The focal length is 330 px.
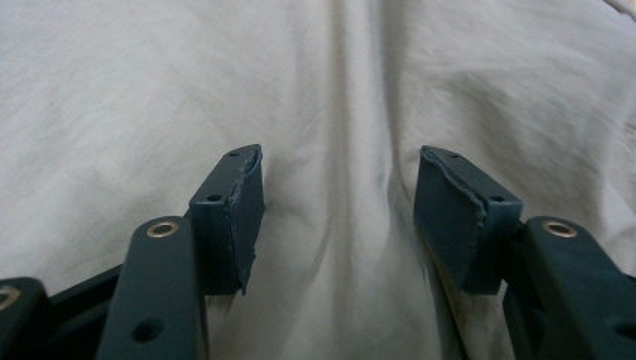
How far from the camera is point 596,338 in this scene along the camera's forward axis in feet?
0.16

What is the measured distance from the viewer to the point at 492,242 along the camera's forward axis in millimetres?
80

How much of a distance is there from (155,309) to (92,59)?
155 millimetres

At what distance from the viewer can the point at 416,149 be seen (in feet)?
0.48

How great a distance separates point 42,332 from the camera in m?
0.06

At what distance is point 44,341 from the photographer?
0.06 m

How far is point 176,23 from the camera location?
16.4 centimetres

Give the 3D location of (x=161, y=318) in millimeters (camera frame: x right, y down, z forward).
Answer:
(-26, 23, 53)

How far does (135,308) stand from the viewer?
2.18 inches

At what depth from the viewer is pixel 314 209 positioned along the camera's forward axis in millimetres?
137

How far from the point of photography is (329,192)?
140 millimetres

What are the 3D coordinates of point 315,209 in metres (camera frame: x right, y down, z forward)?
(-0.001, 0.012, 0.137)

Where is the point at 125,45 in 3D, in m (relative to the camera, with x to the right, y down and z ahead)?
(-0.095, -0.066, 0.160)
